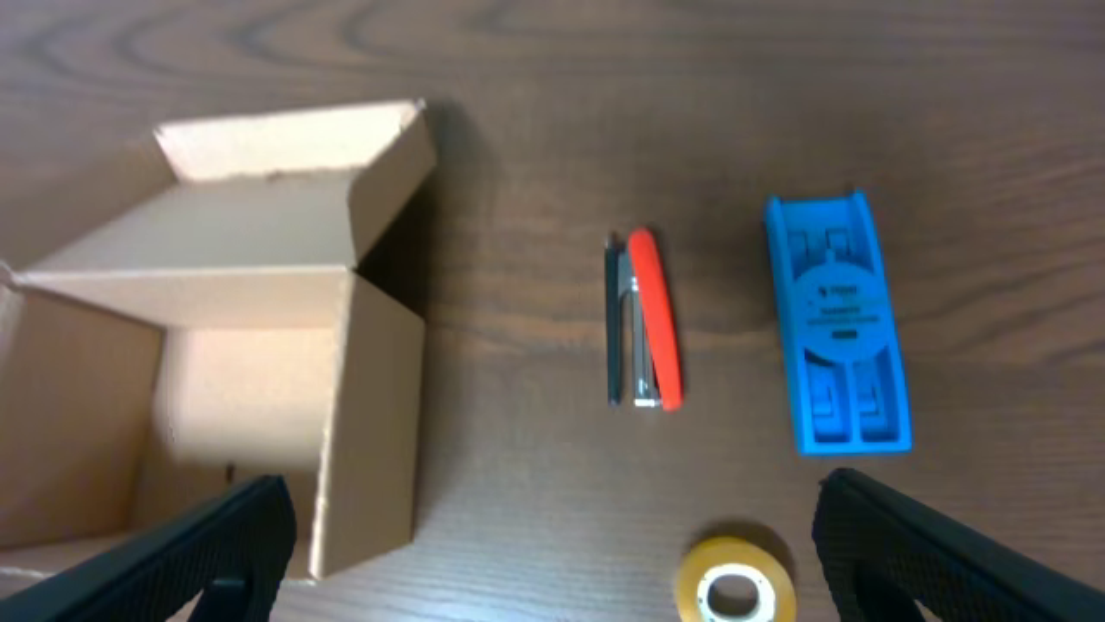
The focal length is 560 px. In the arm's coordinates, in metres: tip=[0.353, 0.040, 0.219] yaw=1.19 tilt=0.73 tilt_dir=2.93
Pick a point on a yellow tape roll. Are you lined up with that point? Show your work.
Yellow tape roll: at (722, 558)
Going straight down, the gripper lands at: (610, 486)
Gap right in the image ≈ 0.056 m
Gap up in the image ≈ -0.034 m
Image right, in the arm's axes = (cos(yaw), sin(yaw)) = (cos(1.19), sin(1.19)) = (0.372, 0.928)
Image up, in the arm's axes = (-sin(yaw), cos(yaw)) = (-0.928, 0.372)
Move = gap right * image right + gap up * image up = 0.056 * (0.372, 0.928) + (-0.034) * (-0.928, 0.372) = (0.052, 0.039) m
Target = tip + move = (0.353, 0.040) + (0.052, 0.039) = (0.405, 0.079) m
Length of the move = sqrt(0.052^2 + 0.039^2) = 0.065 m
Lined up (within 0.02 m)? 0.065 >= 0.02, so no
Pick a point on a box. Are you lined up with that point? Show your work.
Box: at (213, 360)
Going straight down, the gripper lands at: (610, 486)
Gap right in the image ≈ -0.260 m
Gap up in the image ≈ 0.077 m
Image right, in the arm's axes = (cos(yaw), sin(yaw)) = (cos(1.19), sin(1.19)) = (0.372, 0.928)
Image up, in the arm's axes = (-sin(yaw), cos(yaw)) = (-0.928, 0.372)
Move = gap right * image right + gap up * image up = -0.260 * (0.372, 0.928) + 0.077 * (-0.928, 0.372) = (-0.168, -0.213) m
Target = tip + move = (0.353, 0.040) + (-0.168, -0.213) = (0.185, -0.173) m
Length of the move = sqrt((-0.168)^2 + (-0.213)^2) = 0.271 m
Lined up (within 0.02 m)? 0.271 >= 0.02, so no
